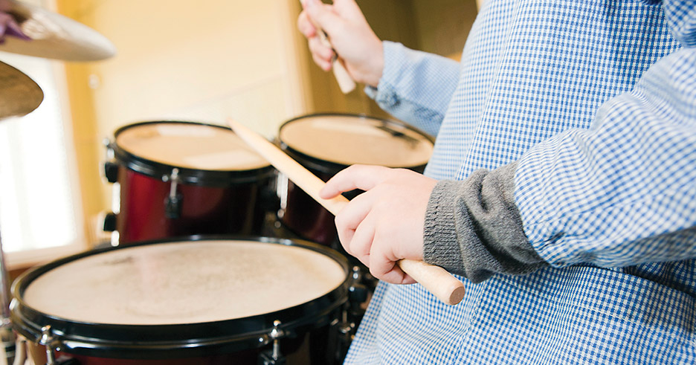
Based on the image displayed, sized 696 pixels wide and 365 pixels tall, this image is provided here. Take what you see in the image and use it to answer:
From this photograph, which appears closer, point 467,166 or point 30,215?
point 467,166

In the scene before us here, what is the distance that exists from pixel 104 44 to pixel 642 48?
0.95 meters

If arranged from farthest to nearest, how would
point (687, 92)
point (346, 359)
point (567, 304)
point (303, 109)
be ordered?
point (303, 109), point (346, 359), point (567, 304), point (687, 92)

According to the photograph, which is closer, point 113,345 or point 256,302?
point 113,345

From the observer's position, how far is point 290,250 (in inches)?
37.2

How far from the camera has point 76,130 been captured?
380cm

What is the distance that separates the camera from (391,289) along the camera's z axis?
597mm

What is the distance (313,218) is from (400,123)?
460 millimetres

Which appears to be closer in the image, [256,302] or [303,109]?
[256,302]

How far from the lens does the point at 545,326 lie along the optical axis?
42 centimetres

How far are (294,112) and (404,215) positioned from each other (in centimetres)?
200

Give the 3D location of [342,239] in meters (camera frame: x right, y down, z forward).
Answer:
(-0.01, 0.06, 0.47)

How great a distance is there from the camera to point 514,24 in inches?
18.8

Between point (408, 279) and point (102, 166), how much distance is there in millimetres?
1041

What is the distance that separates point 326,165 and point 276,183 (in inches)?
12.8

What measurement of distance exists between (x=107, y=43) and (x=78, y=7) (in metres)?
3.73

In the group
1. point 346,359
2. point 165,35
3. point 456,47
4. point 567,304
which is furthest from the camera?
point 165,35

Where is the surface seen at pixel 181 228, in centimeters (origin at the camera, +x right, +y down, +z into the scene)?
(-42, 12, 114)

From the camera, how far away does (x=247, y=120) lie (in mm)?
2764

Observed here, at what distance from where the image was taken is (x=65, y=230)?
12.2ft

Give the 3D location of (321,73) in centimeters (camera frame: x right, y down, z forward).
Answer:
(-14, -57, 236)

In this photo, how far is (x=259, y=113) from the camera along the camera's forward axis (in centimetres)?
265

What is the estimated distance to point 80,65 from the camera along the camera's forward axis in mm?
3822
